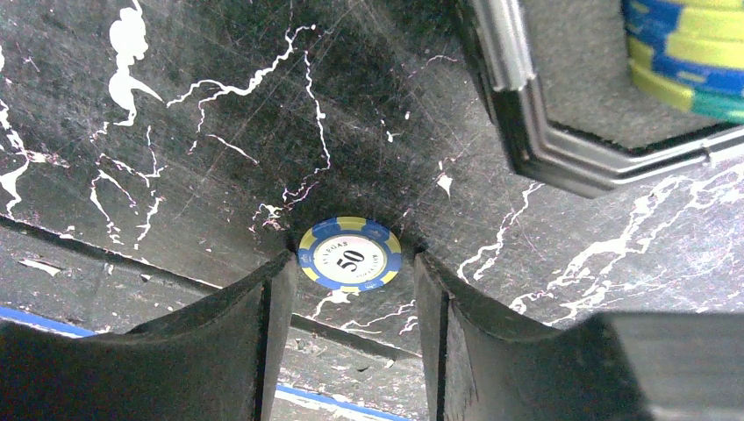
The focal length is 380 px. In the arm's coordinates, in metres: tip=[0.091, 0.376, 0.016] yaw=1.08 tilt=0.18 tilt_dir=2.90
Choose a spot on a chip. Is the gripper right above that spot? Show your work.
Chip: at (349, 258)
Going straight down, the gripper lands at: (352, 259)
Offset right in the picture ≈ 0.000 m
Offset up in the picture ≈ 0.002 m
Picture right, in the arm's axes = (cos(yaw), sin(yaw)) = (cos(1.08), sin(1.08)) = (0.471, 0.882)
Picture up, in the arm's axes = (-sin(yaw), cos(yaw)) = (-0.882, 0.471)
Move = offset right × picture right + offset up × picture up = 0.000 × (0.471, 0.882) + 0.002 × (-0.882, 0.471) = (-0.002, 0.001) m
Target = tip + move = (0.091, 0.376) + (-0.002, 0.001) = (0.089, 0.377) m
Length of the move = √((-0.002)² + 0.001²) = 0.002 m
Lined up (within 0.02 m)? 0.002 < 0.02, so yes
